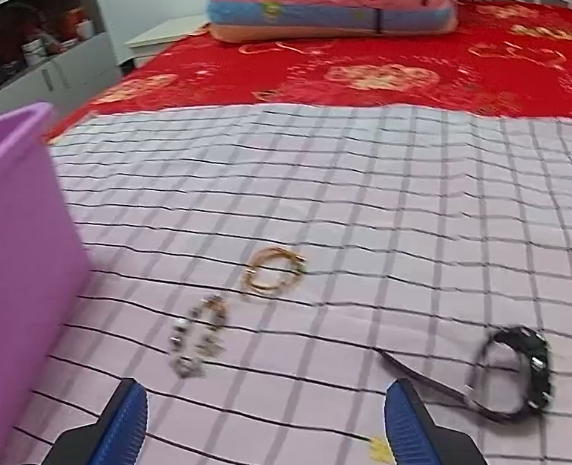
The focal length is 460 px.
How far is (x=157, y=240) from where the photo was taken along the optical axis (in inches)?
19.45

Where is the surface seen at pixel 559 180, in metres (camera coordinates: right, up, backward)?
(0.349, 0.075, -0.506)

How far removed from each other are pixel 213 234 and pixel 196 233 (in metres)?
0.020

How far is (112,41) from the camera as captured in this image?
226.2cm

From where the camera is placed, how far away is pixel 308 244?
45.9cm

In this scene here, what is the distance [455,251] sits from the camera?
42.6 centimetres

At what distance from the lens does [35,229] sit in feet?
1.185

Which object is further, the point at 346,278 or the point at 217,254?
the point at 217,254

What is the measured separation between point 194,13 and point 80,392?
2142 mm

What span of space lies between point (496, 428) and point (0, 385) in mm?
382

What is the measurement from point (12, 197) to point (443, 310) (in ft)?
1.216

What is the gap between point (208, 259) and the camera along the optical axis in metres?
0.459

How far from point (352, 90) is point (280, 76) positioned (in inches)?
7.35

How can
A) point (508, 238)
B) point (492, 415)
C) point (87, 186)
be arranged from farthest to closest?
point (87, 186)
point (508, 238)
point (492, 415)

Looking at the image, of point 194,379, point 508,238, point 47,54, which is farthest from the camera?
point 47,54

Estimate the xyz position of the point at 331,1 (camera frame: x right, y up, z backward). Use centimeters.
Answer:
(11.2, 56.0, -100.2)

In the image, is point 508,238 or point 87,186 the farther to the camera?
point 87,186

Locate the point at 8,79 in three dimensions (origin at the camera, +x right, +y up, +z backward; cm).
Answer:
(-129.8, 76.6, -179.8)

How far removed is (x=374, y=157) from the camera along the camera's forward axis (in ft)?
1.925

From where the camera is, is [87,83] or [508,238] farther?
[87,83]

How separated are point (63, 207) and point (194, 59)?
2.864 ft

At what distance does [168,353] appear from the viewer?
368 millimetres

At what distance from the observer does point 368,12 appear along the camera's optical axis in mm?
1001
